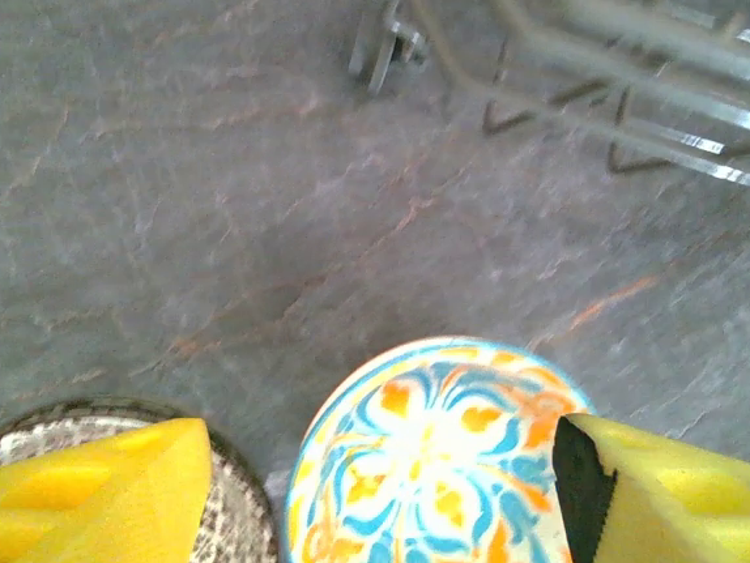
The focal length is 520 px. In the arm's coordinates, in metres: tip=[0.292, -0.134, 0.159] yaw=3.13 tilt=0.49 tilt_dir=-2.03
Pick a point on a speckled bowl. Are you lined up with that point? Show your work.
Speckled bowl: at (51, 426)
Spot straight below the gripper: (309, 324)
Error right in the image ≈ -0.084 m
Error up in the image ≈ -0.017 m
Image right, in the arm's axes = (cos(yaw), sin(yaw)) = (cos(3.13), sin(3.13)) = (-1.000, 0.012)
Image up, in the arm's axes = (-sin(yaw), cos(yaw)) = (-0.012, -1.000)
Move = error right × image right + error up × image up = -0.084 × (-1.000, 0.012) + (-0.017) × (-0.012, -1.000) = (0.084, 0.016) m
Target = tip + move = (0.292, -0.134) + (0.084, 0.016) = (0.376, -0.118) m
Distance to move = √(0.084² + 0.016²) = 0.086 m
Lined up (within 0.02 m)? 0.086 ≥ 0.02, so no
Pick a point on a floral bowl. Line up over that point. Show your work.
Floral bowl: at (437, 447)
Spot straight below the gripper: (309, 324)
Error right in the image ≈ 0.054 m
Error up in the image ≈ -0.054 m
Image right, in the arm's axes = (cos(yaw), sin(yaw)) = (cos(3.13), sin(3.13)) = (-1.000, 0.012)
Image up, in the arm's axes = (-sin(yaw), cos(yaw)) = (-0.012, -1.000)
Move = error right × image right + error up × image up = 0.054 × (-1.000, 0.012) + (-0.054) × (-0.012, -1.000) = (-0.053, 0.055) m
Target = tip + move = (0.292, -0.134) + (-0.053, 0.055) = (0.239, -0.079) m
Distance to move = √((-0.053)² + 0.055²) = 0.076 m
Lined up to begin with (within 0.02 m)? 0.076 ≥ 0.02, so no
